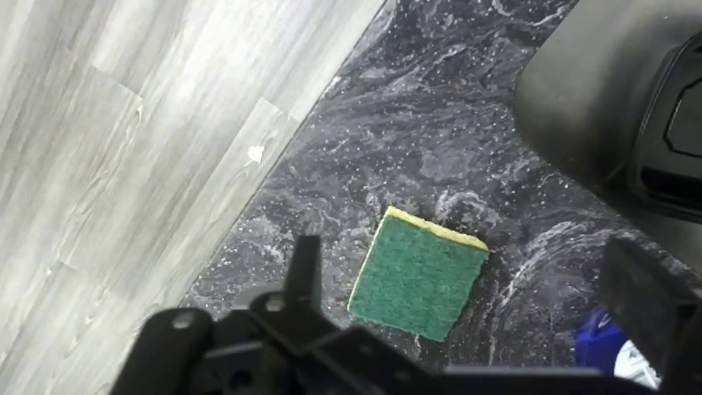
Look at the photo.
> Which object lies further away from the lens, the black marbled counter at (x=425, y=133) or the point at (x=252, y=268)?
the point at (x=252, y=268)
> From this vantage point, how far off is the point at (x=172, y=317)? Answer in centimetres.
10.6 cm
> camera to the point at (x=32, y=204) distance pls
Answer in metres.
1.494 m
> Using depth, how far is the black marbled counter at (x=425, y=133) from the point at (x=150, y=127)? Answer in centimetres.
119.7 cm
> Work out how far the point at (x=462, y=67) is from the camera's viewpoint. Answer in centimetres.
29.8 cm
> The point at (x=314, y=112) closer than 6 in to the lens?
nope
